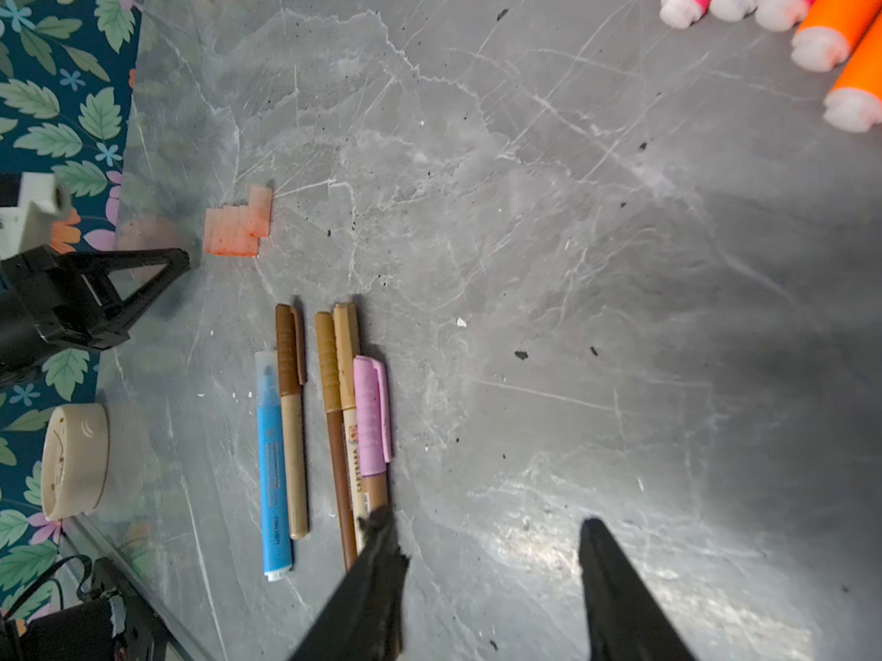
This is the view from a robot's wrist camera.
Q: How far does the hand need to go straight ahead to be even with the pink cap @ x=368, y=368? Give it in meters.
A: ~0.132 m
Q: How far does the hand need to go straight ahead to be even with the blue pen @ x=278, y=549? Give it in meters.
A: ~0.111 m
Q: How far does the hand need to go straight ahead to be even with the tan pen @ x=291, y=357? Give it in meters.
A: ~0.175 m
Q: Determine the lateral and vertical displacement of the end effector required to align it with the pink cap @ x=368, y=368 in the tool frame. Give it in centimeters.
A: Left 6.0 cm, down 5.0 cm
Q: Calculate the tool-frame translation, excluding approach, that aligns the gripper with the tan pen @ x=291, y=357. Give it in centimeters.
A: Left 12.4 cm, down 7.4 cm
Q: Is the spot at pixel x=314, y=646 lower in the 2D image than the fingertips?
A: Yes
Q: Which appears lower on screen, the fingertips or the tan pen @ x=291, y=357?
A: The fingertips
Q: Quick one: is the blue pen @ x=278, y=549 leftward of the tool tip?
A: Yes
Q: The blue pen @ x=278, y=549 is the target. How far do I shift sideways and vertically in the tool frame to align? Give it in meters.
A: Left 0.124 m, down 0.163 m
